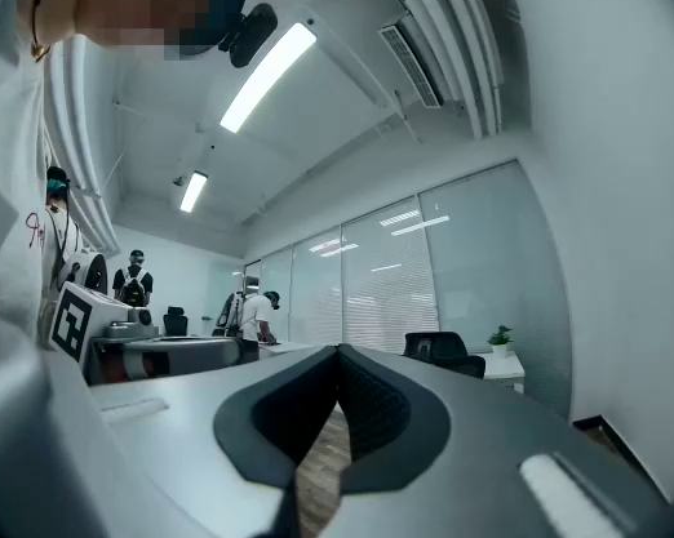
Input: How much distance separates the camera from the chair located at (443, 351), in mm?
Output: The chair located at (443, 351) sits about 895 millimetres away.
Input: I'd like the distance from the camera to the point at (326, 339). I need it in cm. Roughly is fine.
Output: I'd say 256 centimetres.
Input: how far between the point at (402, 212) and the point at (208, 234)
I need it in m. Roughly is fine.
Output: Somewhere around 4.30 metres.
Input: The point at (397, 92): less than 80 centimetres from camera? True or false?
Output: false
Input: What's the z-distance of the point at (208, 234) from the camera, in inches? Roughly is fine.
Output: The point at (208, 234) sits about 162 inches away.
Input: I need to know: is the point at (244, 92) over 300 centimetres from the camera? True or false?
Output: false
